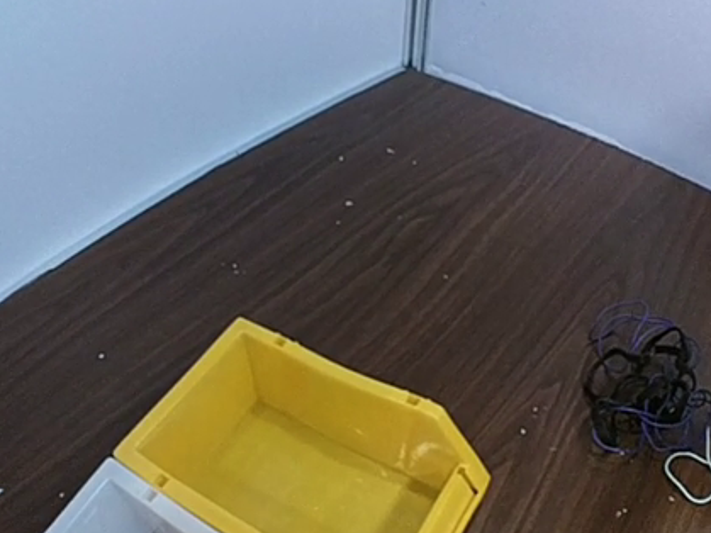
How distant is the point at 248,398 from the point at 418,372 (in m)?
0.127

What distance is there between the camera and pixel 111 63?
0.496 metres

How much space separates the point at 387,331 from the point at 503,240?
162mm

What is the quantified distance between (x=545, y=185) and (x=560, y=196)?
0.073 ft

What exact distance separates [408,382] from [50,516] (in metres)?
0.276

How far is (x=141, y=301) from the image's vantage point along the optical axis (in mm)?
476

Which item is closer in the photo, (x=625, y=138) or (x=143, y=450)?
(x=143, y=450)

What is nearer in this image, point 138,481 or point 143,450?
point 138,481

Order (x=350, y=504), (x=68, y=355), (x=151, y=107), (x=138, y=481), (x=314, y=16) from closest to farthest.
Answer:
1. (x=138, y=481)
2. (x=350, y=504)
3. (x=68, y=355)
4. (x=151, y=107)
5. (x=314, y=16)

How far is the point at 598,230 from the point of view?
1.794ft

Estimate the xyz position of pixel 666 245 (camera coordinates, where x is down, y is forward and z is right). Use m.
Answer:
(-0.023, 0.531, 0.320)

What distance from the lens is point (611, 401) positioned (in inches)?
15.13

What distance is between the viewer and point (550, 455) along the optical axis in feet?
1.193

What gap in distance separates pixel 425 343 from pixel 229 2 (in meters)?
0.416

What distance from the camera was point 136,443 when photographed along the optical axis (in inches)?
11.29

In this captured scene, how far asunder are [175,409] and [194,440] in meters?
0.037

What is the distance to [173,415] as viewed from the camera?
30.8 centimetres

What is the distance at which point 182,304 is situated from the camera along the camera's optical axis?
0.473 metres

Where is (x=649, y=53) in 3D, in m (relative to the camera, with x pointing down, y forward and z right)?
(-0.275, 0.627, 0.368)

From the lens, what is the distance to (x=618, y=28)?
63.7cm

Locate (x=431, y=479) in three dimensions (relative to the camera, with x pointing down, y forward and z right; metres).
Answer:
(0.134, 0.340, 0.047)

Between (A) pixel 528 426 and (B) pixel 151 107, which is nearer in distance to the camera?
(A) pixel 528 426

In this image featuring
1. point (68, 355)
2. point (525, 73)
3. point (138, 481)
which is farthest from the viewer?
point (525, 73)
